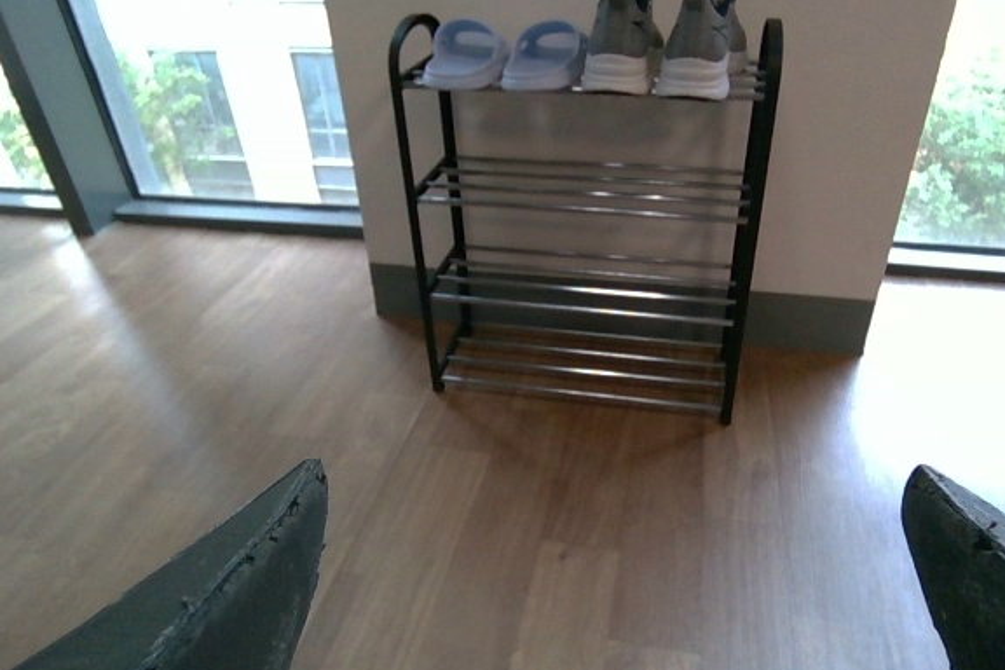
[request] Depth reading at the black metal shoe rack (millimetres)?
[reply] 956
[request] What's the pale blue slides's width (millimetres)?
[reply] 100
[request] What distance separates the pale blue slides from the camera (millimetres)?
[reply] 938
[request] How far does the grey sneakers lie from the point of view of this shot (millimetres)?
[reply] 841
